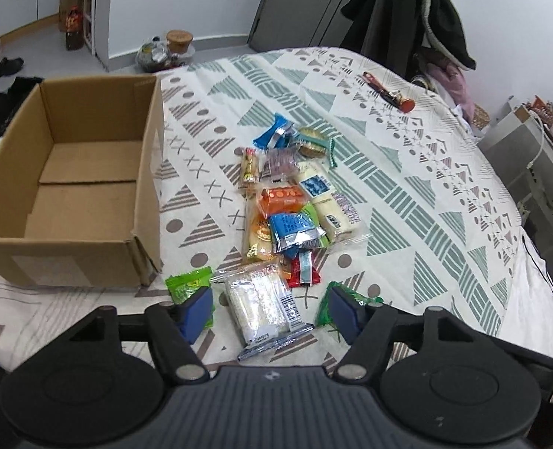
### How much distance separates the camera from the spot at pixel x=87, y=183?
0.250 m

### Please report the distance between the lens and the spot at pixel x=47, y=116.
0.221 m

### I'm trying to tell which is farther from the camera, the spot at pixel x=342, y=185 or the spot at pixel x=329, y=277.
the spot at pixel x=342, y=185

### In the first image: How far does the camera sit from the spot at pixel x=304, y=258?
0.263 m

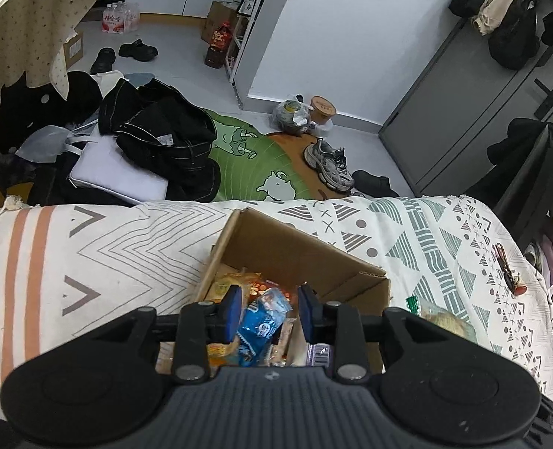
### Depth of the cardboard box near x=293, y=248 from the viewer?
0.240 m

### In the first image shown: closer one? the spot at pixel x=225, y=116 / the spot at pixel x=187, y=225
the spot at pixel x=187, y=225

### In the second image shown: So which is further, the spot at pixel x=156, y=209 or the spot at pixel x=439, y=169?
the spot at pixel x=439, y=169

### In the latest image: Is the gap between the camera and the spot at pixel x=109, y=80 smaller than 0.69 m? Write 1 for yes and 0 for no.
0

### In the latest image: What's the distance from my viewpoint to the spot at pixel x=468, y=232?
0.513 m

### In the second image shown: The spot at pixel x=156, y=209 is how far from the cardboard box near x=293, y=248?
0.156 m

